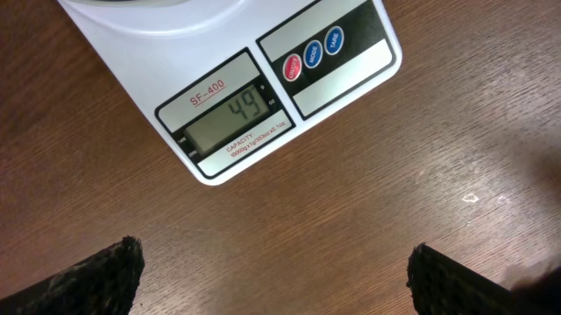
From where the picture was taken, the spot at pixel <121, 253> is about nine centimetres away.
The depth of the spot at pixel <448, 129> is twenty centimetres.
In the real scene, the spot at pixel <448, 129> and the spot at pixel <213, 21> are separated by seventeen centimetres, point to point.
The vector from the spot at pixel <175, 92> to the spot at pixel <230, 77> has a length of three centimetres.
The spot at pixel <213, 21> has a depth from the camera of fifteen centimetres.
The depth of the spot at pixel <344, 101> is eighteen centimetres.
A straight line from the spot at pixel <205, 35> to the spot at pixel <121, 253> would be twelve centimetres long.
